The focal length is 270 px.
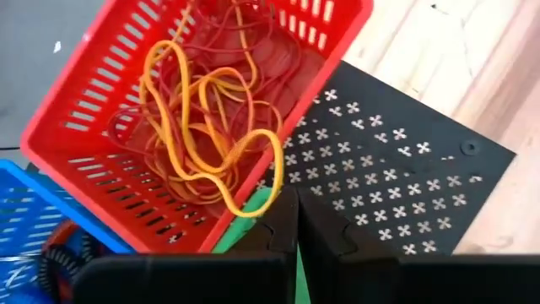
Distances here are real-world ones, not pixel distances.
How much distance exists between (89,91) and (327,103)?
0.498 feet

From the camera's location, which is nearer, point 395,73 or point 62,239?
point 62,239

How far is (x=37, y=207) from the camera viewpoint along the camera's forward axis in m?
0.171

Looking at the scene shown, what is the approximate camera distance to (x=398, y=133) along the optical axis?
164 millimetres

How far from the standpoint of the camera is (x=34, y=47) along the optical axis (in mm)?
1402

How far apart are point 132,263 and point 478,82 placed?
1.160 feet

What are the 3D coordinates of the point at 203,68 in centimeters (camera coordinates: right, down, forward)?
(-4.4, -5.5, 17.4)

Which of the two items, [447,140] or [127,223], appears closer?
[127,223]

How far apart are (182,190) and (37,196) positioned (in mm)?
87

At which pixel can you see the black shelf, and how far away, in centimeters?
(380, 170), 16.4 centimeters

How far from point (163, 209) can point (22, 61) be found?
72.23 inches

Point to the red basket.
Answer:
(102, 143)

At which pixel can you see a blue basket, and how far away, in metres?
(34,220), 0.177 metres

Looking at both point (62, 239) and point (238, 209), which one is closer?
point (238, 209)

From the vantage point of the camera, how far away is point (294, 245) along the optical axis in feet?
0.227

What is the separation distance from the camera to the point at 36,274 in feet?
0.611

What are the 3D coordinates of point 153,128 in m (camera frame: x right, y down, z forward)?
(-0.079, -0.017, 0.181)

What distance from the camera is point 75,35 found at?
4.484 ft

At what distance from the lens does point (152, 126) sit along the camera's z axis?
0.183 m

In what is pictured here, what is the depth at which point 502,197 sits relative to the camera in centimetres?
27.4
